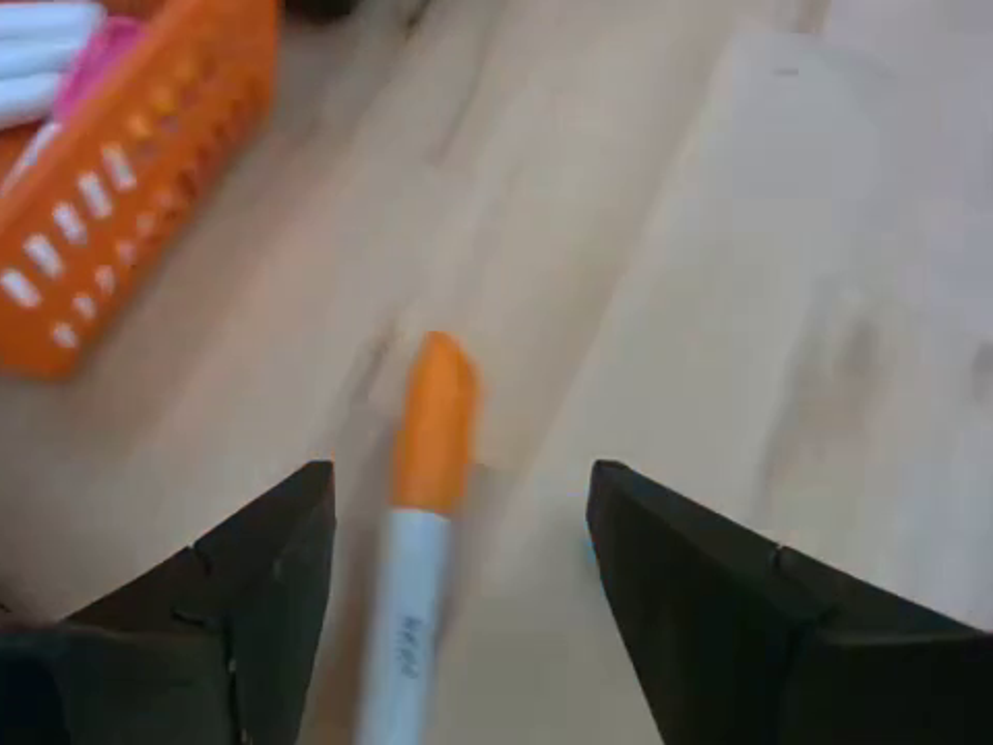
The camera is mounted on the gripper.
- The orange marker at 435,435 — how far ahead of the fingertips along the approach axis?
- 0.026m
